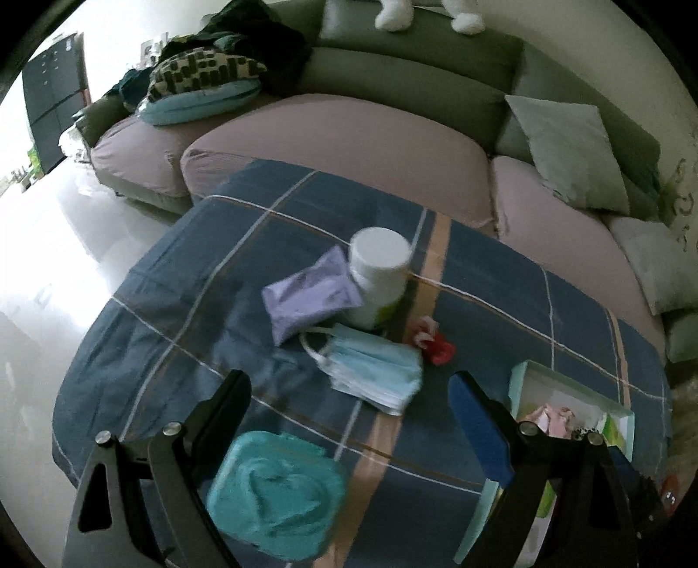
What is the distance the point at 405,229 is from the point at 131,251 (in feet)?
3.478

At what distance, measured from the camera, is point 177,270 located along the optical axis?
0.881ft

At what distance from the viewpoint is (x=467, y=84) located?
23.57 inches

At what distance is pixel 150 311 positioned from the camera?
0.787 feet

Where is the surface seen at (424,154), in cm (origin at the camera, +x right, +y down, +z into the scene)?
(17.0, -32.7, 51.8)

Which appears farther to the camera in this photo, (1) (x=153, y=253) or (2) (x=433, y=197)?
(2) (x=433, y=197)

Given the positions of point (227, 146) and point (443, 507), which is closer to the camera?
point (443, 507)

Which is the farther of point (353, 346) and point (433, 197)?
point (433, 197)

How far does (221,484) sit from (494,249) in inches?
17.08

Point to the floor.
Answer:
(53,245)

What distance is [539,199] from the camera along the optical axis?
513 millimetres

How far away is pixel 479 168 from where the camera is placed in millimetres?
577

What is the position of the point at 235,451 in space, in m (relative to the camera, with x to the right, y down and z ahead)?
(-0.070, 0.093, 0.136)

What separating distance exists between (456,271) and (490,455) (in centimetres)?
28.7

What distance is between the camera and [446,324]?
28.4 cm

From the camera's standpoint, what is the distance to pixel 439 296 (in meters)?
0.303

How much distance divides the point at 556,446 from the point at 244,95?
3.168 ft

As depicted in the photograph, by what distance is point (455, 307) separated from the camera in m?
0.296
